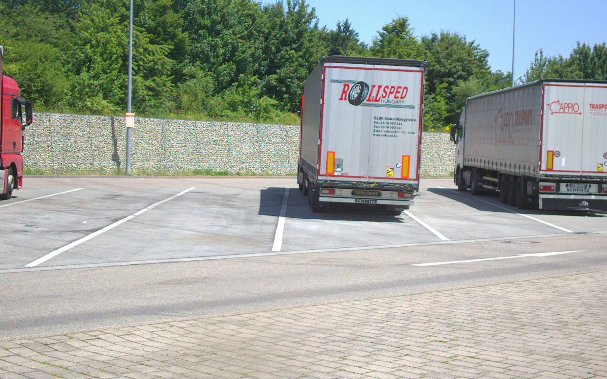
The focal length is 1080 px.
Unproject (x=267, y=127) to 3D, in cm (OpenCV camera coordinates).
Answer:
(-172, -293, 5472)

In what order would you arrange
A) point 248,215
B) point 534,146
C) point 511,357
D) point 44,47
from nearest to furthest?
1. point 511,357
2. point 248,215
3. point 534,146
4. point 44,47

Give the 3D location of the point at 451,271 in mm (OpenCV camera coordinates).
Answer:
(2130, 1208, 15336)

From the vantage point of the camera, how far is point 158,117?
4992 cm

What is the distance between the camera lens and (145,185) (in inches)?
1554

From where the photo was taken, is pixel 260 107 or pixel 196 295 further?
pixel 260 107

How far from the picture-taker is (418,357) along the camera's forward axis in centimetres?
793

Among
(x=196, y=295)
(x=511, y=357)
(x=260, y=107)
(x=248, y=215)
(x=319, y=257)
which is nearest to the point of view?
(x=511, y=357)

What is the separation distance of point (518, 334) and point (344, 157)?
1756cm

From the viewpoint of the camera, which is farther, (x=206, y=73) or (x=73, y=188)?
(x=206, y=73)

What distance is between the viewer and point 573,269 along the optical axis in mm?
15772

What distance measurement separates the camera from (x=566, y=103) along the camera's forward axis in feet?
105

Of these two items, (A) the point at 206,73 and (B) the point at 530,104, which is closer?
(B) the point at 530,104

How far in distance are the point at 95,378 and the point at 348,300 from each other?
5.29 m

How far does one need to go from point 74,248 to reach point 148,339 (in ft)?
33.5

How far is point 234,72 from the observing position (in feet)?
186

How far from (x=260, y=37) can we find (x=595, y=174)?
1177 inches

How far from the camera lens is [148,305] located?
1111 cm

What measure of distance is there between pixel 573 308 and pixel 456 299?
1181 millimetres

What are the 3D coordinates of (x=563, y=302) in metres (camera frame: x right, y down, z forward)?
(2.74, 1.21, 11.29)

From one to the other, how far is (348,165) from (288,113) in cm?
3223

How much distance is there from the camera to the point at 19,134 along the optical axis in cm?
2938

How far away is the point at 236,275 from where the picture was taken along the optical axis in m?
14.8
